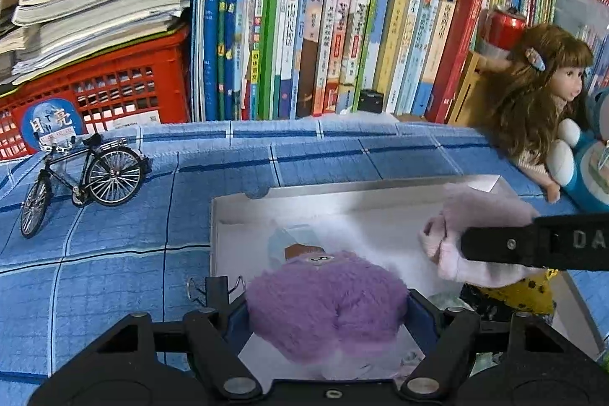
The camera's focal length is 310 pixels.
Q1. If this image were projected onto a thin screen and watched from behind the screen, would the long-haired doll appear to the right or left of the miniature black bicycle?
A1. left

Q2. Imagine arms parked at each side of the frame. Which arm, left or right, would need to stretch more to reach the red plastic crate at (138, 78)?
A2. right

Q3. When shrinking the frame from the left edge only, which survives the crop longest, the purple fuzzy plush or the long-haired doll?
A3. the long-haired doll

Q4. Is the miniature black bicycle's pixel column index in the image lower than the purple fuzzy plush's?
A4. yes

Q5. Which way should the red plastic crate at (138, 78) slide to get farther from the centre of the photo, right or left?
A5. left

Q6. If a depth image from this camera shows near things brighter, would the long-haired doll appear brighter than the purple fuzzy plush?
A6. no

